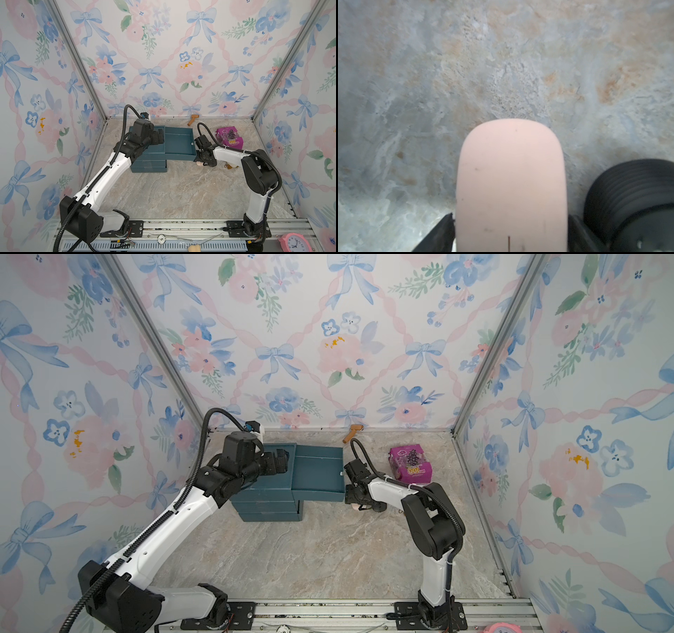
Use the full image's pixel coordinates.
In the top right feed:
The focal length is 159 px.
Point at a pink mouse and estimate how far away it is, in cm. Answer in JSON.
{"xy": [511, 188], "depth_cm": 7.5}
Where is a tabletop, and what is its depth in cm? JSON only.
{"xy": [518, 65], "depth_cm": 9.6}
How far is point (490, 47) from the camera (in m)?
0.10
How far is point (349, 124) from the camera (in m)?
0.10
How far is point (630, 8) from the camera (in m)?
0.09
